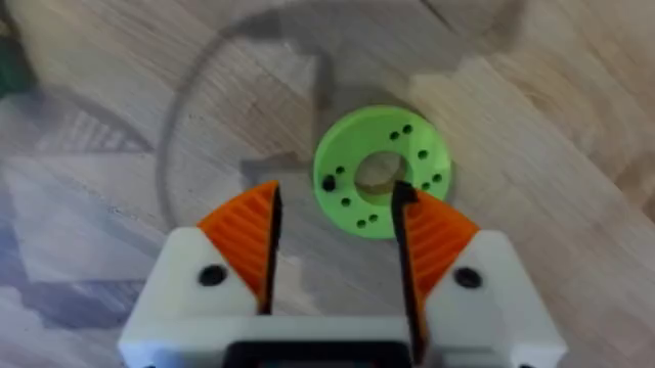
So how far away from us is the point at x=509, y=21 in this picture? Round it.
=> 23 centimetres.
Need depth of the point at x=165, y=167 from the camera. Round it.
=> 25 centimetres.
Quick one: the point at x=332, y=125 nearer the lens than the point at x=595, y=313? Return a boolean.
=> True
Measure the straight-line distance from the point at x=48, y=350 to the point at x=332, y=125. Round it.
=> 28 centimetres.
How far from the camera would you say the point at x=259, y=181 is? Round it.
=> 25 centimetres.
what is distance of the point at x=108, y=171 to the camera
Round it.
=> 24 centimetres.
